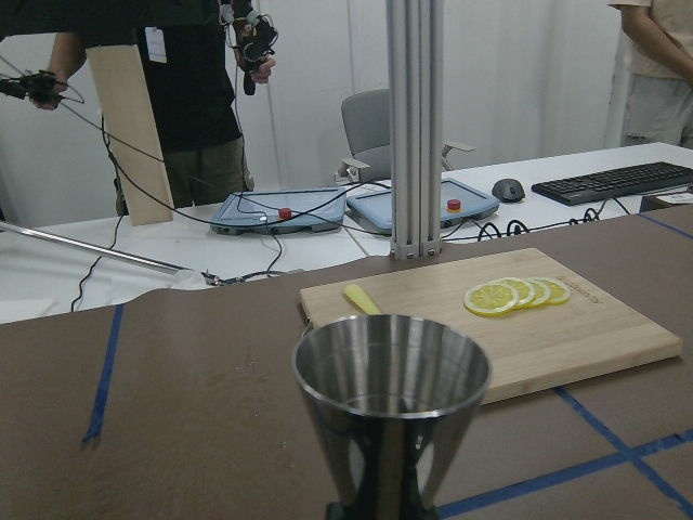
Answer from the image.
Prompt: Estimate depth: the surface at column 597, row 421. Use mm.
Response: Its depth is about 413 mm.

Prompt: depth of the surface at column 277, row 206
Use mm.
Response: Approximately 1163 mm.

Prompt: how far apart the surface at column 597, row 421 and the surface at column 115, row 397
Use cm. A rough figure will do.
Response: My estimate is 43 cm.

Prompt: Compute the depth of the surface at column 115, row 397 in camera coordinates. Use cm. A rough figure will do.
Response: Depth: 47 cm.

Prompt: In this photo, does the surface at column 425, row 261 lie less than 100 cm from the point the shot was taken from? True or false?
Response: true

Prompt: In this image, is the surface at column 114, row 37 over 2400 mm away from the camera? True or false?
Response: false

